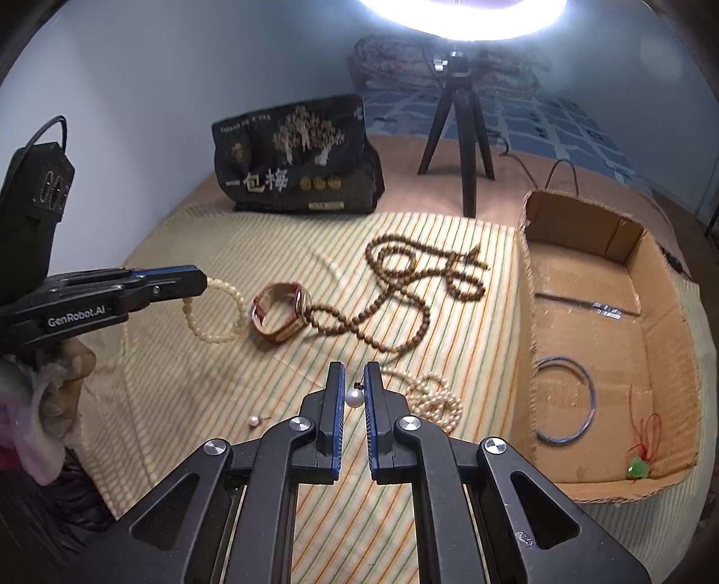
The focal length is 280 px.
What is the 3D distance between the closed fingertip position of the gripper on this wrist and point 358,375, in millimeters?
83

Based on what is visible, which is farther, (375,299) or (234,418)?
(375,299)

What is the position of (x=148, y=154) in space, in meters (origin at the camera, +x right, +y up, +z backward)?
(-0.413, 0.289, -0.384)

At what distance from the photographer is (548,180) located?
328 millimetres

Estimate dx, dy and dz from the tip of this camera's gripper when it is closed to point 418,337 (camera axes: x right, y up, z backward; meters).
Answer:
(0.050, 0.006, -0.085)

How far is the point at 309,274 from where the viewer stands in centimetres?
28.5

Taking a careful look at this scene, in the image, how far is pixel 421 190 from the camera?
1.157 ft

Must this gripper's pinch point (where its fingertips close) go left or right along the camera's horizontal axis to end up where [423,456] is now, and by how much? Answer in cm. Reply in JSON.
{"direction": "right", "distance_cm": 1.7}

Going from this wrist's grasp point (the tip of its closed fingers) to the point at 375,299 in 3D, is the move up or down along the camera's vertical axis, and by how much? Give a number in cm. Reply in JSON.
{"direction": "up", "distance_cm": 3.5}

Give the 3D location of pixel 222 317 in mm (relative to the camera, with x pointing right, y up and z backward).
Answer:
(-140, -20, -271)

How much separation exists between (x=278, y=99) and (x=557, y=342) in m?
0.856

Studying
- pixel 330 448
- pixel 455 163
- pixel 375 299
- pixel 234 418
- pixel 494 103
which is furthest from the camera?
pixel 494 103

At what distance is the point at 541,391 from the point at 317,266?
0.241 metres

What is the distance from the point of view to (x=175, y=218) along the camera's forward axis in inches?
16.84

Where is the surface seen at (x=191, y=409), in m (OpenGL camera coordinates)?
(-0.153, -0.104, -0.212)

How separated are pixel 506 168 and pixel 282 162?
345 millimetres

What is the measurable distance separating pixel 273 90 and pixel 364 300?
730 mm

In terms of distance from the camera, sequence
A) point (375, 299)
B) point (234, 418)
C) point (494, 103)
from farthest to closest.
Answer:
1. point (494, 103)
2. point (375, 299)
3. point (234, 418)

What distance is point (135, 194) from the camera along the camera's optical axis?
392 millimetres

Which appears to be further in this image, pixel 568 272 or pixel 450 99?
pixel 450 99

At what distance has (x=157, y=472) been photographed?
17.4cm

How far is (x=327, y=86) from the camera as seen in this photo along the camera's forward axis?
785 mm

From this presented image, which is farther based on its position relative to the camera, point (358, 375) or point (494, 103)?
point (494, 103)

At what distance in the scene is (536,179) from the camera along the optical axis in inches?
13.19

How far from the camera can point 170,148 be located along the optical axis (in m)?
0.424

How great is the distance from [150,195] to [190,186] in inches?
4.17

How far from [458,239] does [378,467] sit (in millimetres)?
260
